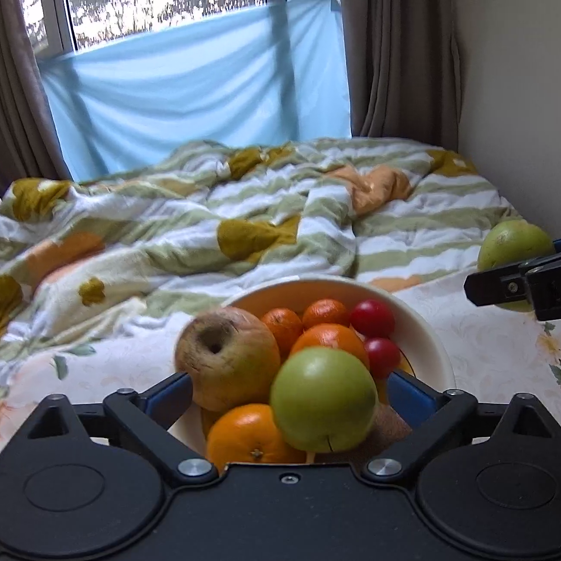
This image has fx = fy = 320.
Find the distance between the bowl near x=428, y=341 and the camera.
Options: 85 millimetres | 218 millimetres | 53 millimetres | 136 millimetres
218 millimetres
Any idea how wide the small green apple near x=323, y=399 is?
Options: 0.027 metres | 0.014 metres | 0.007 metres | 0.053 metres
0.053 metres
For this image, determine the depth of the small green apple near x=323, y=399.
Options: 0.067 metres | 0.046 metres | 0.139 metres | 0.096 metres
0.139 metres
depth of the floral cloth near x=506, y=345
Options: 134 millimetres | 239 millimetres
239 millimetres
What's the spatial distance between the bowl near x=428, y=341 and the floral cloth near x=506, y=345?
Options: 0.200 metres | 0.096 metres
0.096 metres
